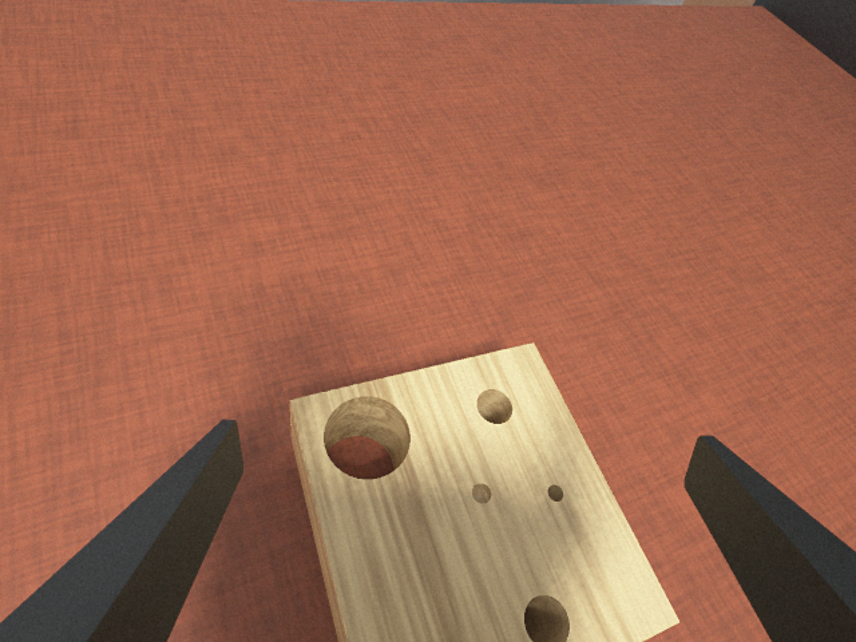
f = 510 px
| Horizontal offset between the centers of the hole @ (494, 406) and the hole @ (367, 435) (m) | 0.048 |
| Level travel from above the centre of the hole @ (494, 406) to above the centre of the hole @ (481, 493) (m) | 0.032 |
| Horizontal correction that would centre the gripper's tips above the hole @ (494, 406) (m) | 0.047 |
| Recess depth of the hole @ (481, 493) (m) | 0.004 |
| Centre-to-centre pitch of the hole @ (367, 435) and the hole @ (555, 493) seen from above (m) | 0.066 |
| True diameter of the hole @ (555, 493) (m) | 0.006 |
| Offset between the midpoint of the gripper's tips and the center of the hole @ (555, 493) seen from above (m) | 0.048 |
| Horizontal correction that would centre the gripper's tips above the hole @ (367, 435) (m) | 0.029 |
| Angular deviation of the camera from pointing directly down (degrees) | 36 |
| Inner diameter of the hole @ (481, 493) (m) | 0.007 |
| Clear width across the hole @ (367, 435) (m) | 0.029 |
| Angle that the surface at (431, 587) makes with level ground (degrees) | 0 |
